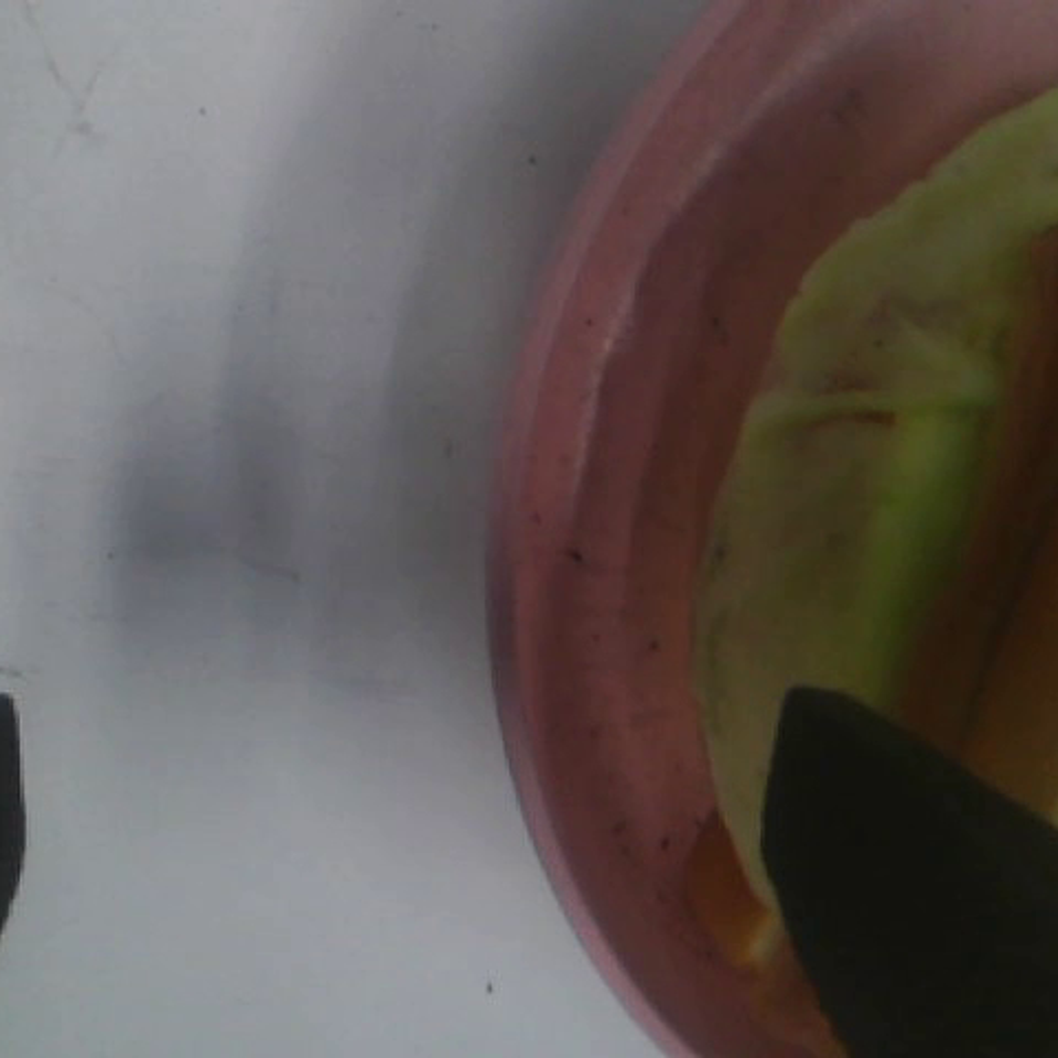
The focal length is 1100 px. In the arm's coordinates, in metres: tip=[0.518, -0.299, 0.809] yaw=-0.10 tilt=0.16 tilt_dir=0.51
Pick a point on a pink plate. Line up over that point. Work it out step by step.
Pink plate: pixel (796, 111)
Where the gripper would land: (345, 592)
Gap right in the image ≈ 0.063 m
Gap up in the image ≈ 0.072 m
Image right, in the arm's axes = (cos(yaw), sin(yaw)) = (cos(-0.10), sin(-0.10)) = (0.995, -0.100)
Image up, in the arm's axes = (-sin(yaw), cos(yaw)) = (0.100, 0.995)
Move = gap right × image right + gap up × image up = 0.063 × (0.995, -0.100) + 0.072 × (0.100, 0.995) = (0.070, 0.065) m
New position = tip + move = (0.518, -0.299) + (0.070, 0.065) = (0.588, -0.234) m
Length of the move = √(0.070² + 0.065²) = 0.096 m
Lined up to begin with (within 0.02 m)? 0.096 ≥ 0.02, so no
